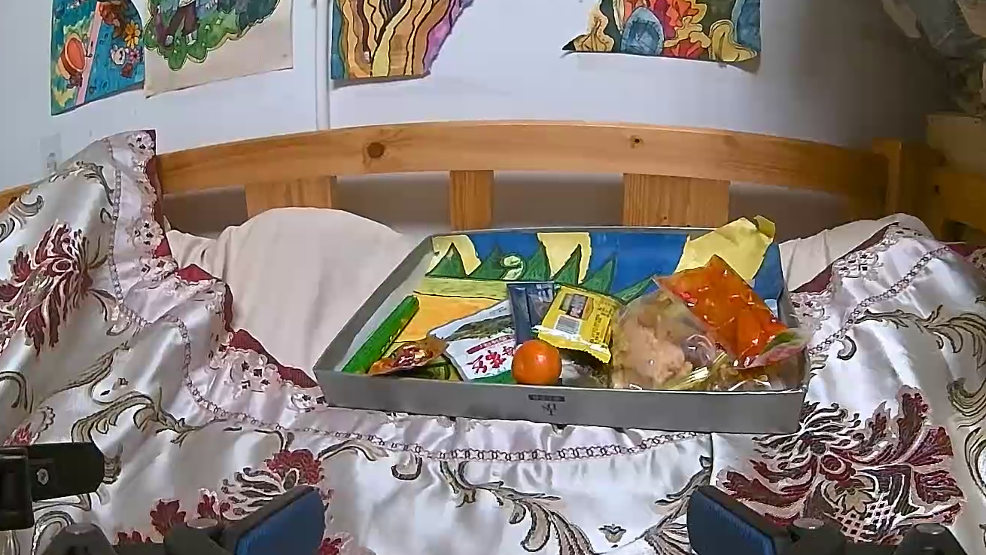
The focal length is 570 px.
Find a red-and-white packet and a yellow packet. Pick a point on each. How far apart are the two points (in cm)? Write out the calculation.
Red-and-white packet: pixel (487, 359), depth ≈ 42.2 cm
Yellow packet: pixel (578, 318), depth ≈ 40.7 cm
Gap across the image ≈ 7.3 cm
Depth gap = 42.2 - 40.7 = 1.5 cm
Total distance = √(gap across the image² + depth gap²) = √(7.3² + 1.5²) = 7.5 cm
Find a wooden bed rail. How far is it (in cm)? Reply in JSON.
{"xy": [522, 144], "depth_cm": 55.8}
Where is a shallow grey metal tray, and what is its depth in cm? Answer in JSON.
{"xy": [649, 413], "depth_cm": 34.4}
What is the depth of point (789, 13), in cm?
51.5
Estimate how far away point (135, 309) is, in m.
0.448
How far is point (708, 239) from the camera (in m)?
0.505
